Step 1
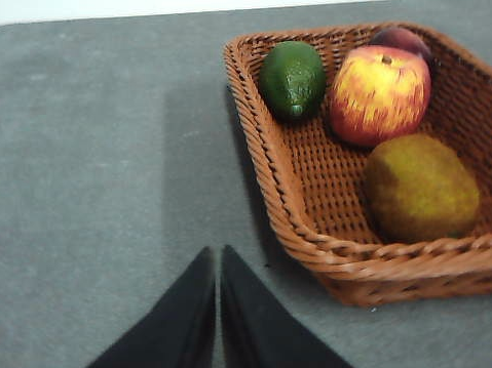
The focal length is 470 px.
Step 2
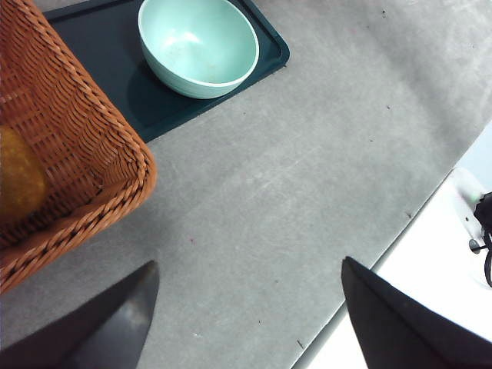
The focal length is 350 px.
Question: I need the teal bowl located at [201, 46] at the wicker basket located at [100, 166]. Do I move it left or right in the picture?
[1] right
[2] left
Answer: 2

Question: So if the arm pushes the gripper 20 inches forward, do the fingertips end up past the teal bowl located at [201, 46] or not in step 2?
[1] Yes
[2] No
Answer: 1

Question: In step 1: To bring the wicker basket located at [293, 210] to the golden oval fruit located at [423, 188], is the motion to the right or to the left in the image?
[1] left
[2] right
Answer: 2

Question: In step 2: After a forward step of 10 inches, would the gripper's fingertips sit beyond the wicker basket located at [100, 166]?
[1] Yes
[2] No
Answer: 1

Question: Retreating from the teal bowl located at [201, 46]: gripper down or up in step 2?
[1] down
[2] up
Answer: 1

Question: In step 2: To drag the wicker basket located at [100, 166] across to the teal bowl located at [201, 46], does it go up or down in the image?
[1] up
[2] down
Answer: 1

